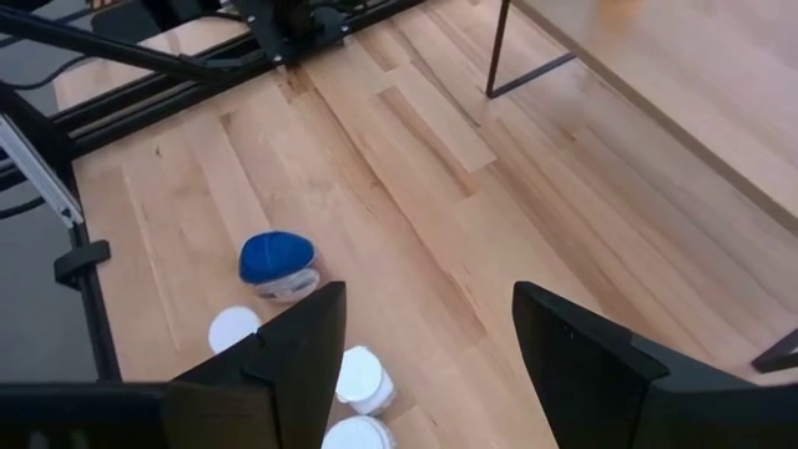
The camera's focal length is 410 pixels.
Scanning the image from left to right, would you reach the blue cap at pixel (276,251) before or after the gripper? Before.
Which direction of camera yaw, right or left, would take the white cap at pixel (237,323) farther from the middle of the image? Right.
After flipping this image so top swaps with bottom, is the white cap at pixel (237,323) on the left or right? Left.
